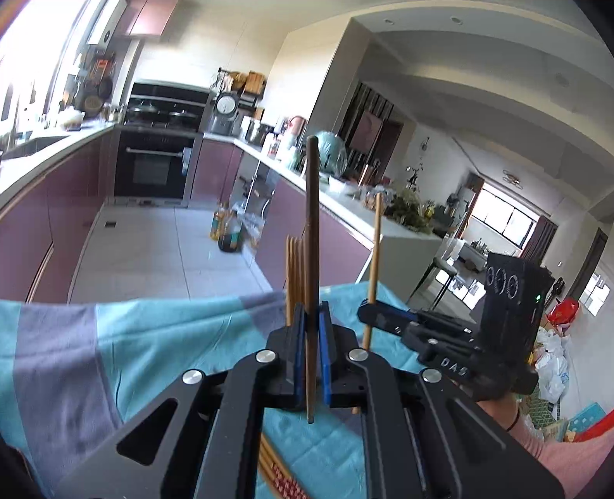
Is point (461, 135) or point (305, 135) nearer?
point (305, 135)

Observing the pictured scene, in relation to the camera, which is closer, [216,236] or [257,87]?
[216,236]

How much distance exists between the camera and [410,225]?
1077 mm

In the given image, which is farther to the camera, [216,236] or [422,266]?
[216,236]

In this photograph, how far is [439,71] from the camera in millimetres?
1639

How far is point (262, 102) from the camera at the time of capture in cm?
239.6

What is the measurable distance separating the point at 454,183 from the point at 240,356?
6.802 metres

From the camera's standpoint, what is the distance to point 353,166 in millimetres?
3790

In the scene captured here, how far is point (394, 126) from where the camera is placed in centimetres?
390.3

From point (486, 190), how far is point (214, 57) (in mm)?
6830

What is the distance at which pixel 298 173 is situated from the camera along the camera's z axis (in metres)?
1.290

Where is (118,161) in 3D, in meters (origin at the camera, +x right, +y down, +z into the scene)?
(-1.701, -0.789, 1.543)

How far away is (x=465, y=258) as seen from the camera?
413.7cm

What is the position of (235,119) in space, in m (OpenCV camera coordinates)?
(-0.790, -1.439, 2.286)

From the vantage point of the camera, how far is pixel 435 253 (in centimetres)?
118.4

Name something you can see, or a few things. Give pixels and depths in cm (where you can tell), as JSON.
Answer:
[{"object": "wooden chopstick", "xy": [313, 238]}, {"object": "teal cloth", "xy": [152, 339], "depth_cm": 25.9}]

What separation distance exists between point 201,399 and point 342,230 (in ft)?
3.118

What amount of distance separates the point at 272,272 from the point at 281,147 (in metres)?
0.986
